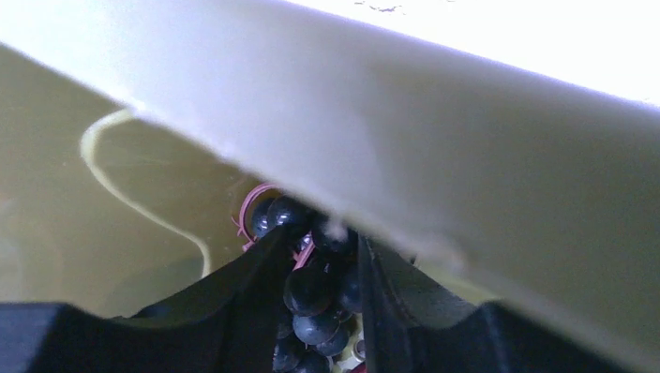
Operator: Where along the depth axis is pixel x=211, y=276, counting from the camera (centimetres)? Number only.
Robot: 9
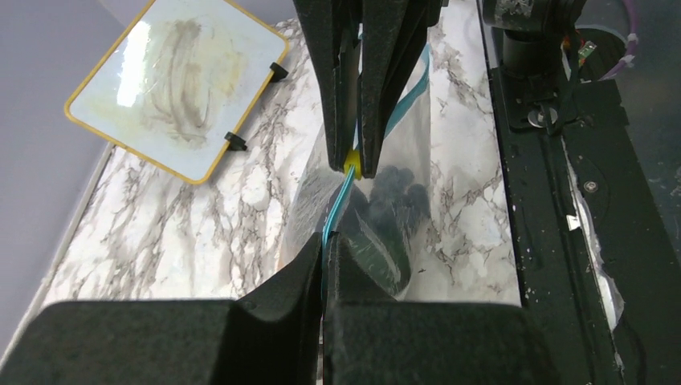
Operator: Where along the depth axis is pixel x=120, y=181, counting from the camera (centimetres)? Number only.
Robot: 64
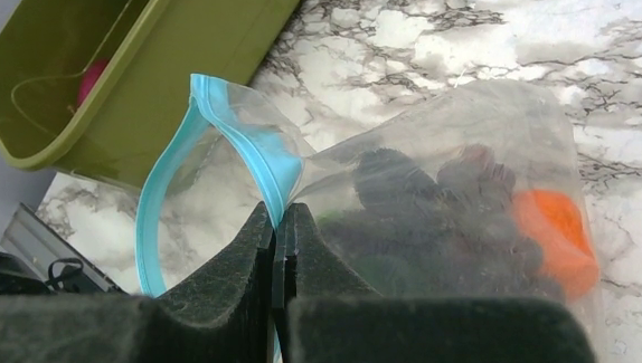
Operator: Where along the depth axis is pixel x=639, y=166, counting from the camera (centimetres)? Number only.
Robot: 32
